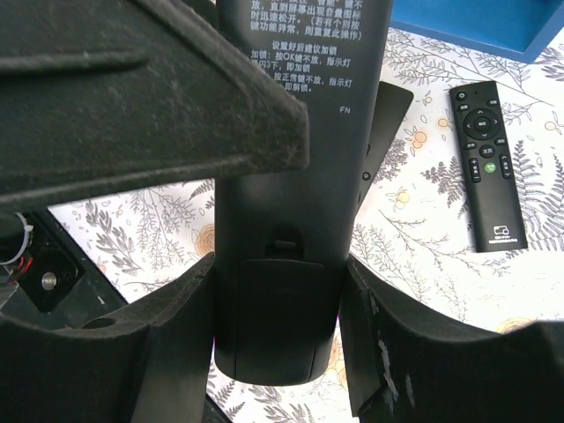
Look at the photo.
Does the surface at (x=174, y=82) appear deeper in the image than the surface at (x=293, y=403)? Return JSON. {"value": false}
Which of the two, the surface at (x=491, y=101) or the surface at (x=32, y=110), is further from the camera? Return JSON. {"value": "surface at (x=491, y=101)"}
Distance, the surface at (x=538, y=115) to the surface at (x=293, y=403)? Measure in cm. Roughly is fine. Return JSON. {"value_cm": 34}
